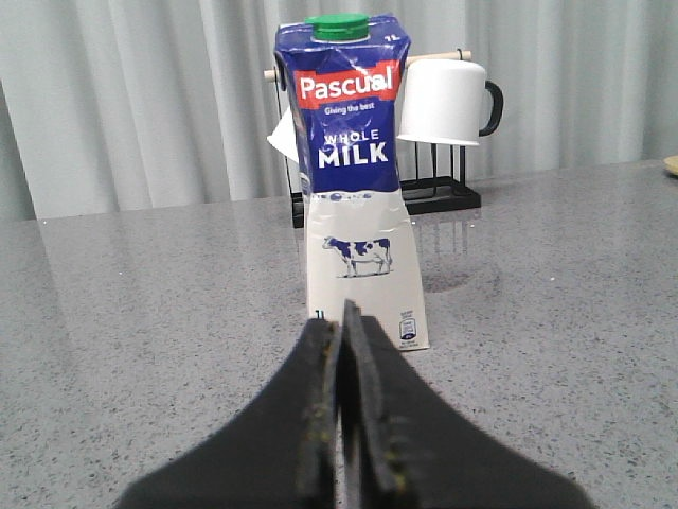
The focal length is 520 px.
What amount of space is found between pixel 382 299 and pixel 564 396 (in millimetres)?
107

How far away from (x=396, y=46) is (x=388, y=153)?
0.179 feet

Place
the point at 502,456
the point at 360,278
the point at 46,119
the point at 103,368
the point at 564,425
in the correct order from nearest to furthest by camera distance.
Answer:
the point at 502,456, the point at 564,425, the point at 360,278, the point at 103,368, the point at 46,119

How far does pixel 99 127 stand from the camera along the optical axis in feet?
2.364

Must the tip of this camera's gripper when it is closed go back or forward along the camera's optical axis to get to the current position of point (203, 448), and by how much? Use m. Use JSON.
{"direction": "back", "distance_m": 0.052}

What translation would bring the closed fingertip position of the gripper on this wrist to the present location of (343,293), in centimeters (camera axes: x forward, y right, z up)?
(18.5, 0.3, -0.2)

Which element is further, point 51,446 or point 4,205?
point 4,205

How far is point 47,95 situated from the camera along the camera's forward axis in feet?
2.261

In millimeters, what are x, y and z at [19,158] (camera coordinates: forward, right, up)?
(733, -444, 104)

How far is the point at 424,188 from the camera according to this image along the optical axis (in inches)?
27.65

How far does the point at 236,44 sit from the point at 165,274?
0.353 meters

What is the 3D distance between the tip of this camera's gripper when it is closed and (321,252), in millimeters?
182

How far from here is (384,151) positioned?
10.84 inches

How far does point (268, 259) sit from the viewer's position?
51.2cm

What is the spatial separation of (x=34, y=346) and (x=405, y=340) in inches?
10.48

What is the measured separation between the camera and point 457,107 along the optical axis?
1.797ft

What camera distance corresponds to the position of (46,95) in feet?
2.261

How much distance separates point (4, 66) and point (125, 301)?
0.431 m

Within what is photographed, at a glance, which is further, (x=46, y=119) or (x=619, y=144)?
(x=619, y=144)

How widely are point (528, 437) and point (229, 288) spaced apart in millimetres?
276

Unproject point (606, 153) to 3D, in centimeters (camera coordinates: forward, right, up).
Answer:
(78.4, 39.7, 11.9)

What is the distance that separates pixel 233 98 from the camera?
71.1 centimetres

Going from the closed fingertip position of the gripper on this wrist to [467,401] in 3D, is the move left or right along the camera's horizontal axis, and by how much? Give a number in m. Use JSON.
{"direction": "right", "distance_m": 0.068}

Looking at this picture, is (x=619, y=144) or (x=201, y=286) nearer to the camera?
(x=201, y=286)

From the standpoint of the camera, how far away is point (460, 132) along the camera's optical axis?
1.826ft

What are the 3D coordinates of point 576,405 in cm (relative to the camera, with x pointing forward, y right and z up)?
(26.7, 12.0, -8.7)

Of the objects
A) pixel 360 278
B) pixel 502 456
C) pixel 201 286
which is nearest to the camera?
pixel 502 456
